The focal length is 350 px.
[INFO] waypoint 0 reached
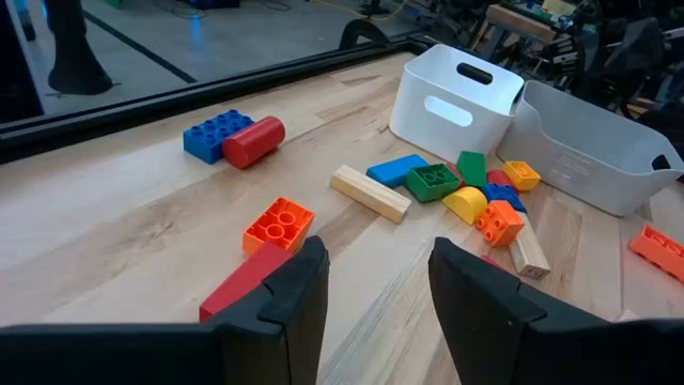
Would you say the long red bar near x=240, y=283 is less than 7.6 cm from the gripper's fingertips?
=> no
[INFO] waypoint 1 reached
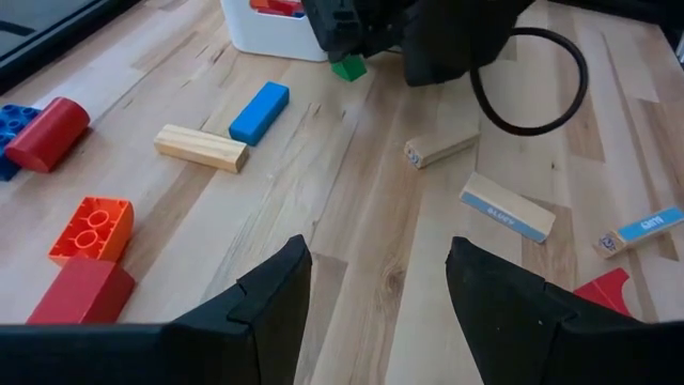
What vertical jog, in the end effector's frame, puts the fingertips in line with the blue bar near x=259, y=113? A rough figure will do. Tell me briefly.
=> About 2 cm up.
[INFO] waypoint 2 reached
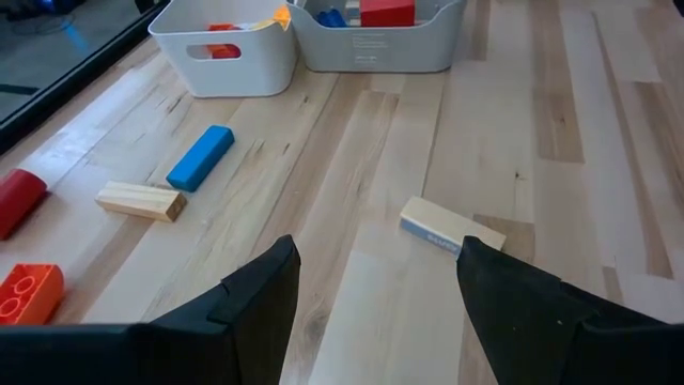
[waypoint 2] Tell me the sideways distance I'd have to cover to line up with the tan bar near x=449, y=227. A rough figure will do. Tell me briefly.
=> Should be 7 cm to the right.
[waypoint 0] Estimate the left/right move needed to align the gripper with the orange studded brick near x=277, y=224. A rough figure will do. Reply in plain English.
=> Roughly 6 cm to the left for the orange studded brick near x=277, y=224.
